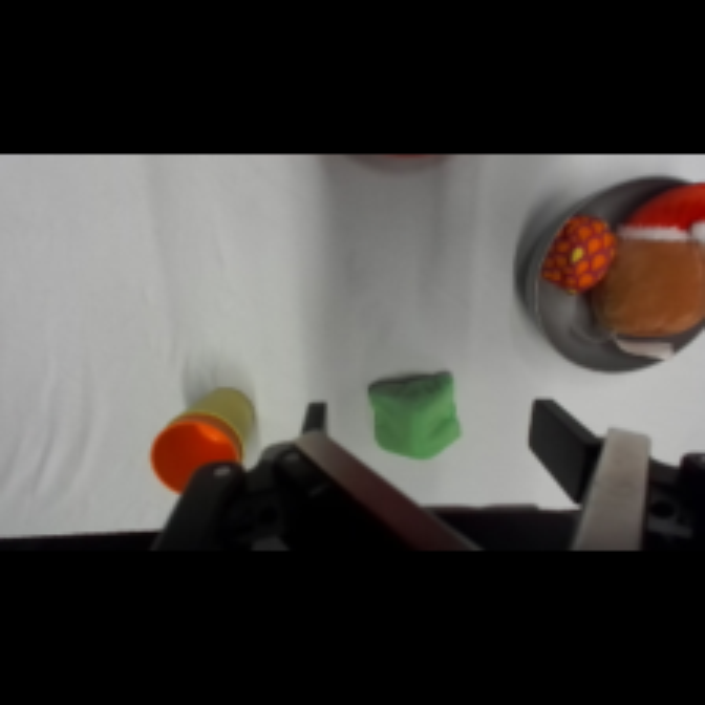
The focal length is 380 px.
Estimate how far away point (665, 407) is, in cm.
45.2
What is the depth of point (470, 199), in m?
0.375
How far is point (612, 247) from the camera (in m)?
0.334
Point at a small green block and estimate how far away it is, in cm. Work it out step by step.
Location: (413, 413)
Opposite edges: (408, 376), (421, 457)
Size in the image = √((421 - 408)² + (457 - 376)²) = 82 px
Physical size ≈ 8.9 cm
Distance from the camera = focal length · physical size / size in the image = 380 · 8.9 / 82 = 41.2 cm
